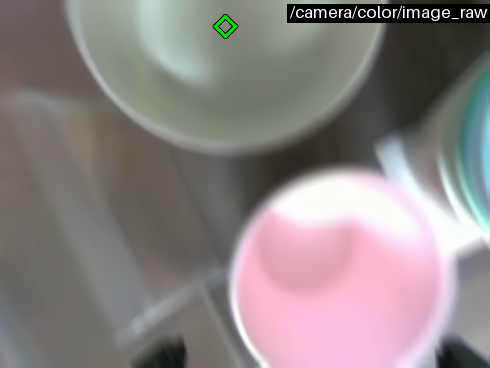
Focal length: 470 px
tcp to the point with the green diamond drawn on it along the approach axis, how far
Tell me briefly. 6.5 in more.
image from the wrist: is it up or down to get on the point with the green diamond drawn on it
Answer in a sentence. Head up to aim at the point with the green diamond drawn on it.
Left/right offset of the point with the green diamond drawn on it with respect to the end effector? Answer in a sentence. It comes to 1.4 in left.
